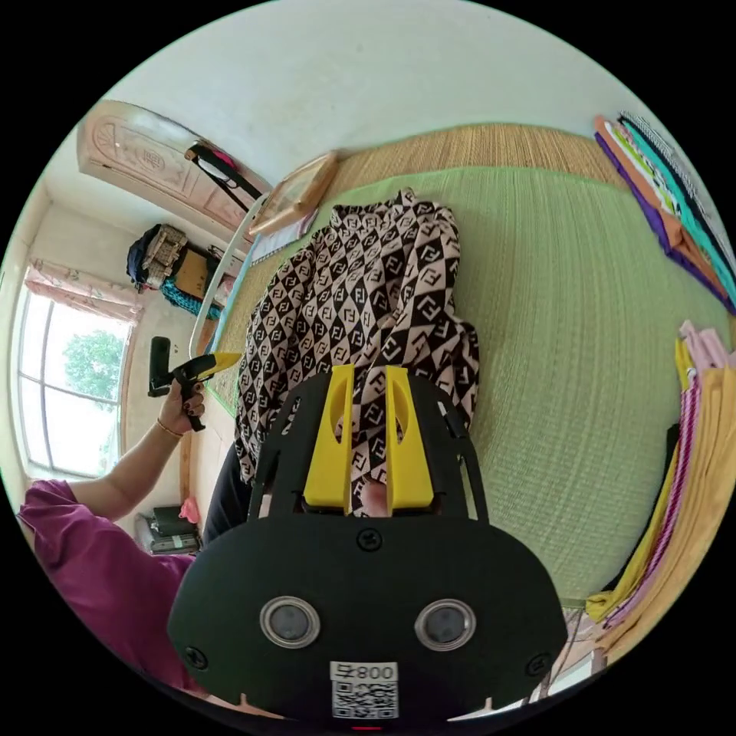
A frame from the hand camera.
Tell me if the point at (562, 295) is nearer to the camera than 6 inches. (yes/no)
No.
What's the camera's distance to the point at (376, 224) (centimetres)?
44.2 centimetres.
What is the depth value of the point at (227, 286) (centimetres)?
178.8 centimetres.
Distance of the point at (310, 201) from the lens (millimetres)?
610 millimetres.
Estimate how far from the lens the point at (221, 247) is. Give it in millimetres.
1655 millimetres.
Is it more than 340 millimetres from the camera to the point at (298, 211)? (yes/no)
Yes.
